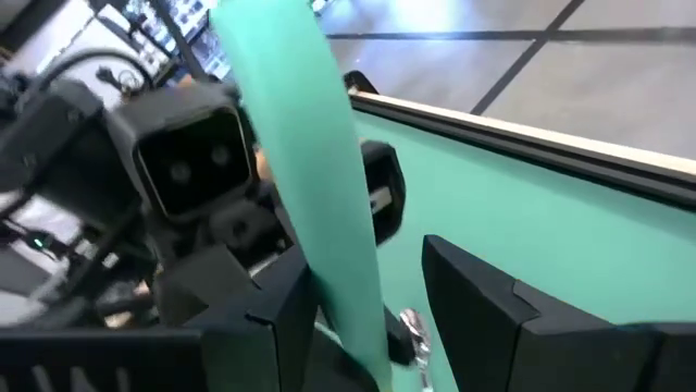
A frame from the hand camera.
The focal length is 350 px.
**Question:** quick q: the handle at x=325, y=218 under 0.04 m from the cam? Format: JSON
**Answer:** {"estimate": false}

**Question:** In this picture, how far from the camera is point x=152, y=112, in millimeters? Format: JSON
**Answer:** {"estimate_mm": 146}

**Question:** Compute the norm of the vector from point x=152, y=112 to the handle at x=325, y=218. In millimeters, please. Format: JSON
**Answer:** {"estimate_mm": 113}

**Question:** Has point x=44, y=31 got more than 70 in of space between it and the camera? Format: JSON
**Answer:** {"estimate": true}

